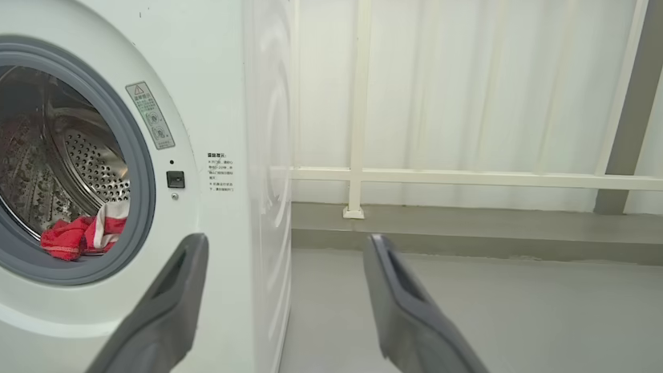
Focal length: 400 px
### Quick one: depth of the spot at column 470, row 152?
1.41 m

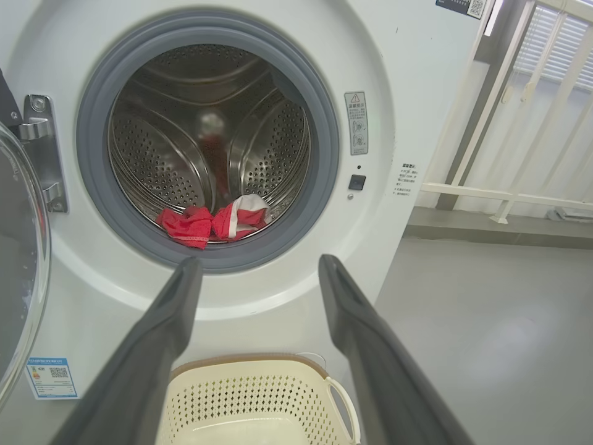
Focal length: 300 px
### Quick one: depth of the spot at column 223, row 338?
0.49 m

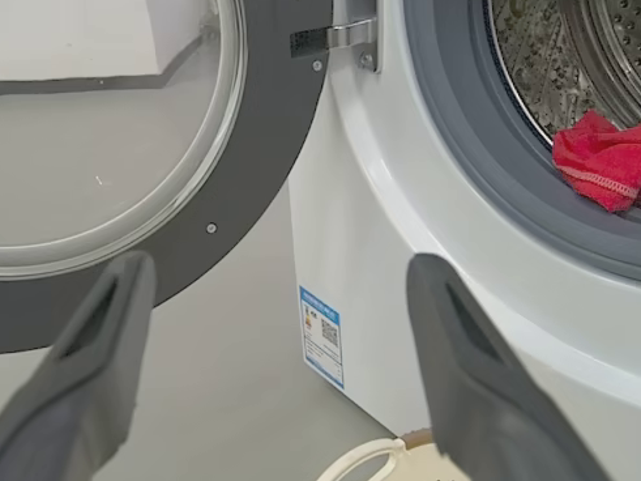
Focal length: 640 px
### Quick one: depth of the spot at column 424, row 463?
0.51 m

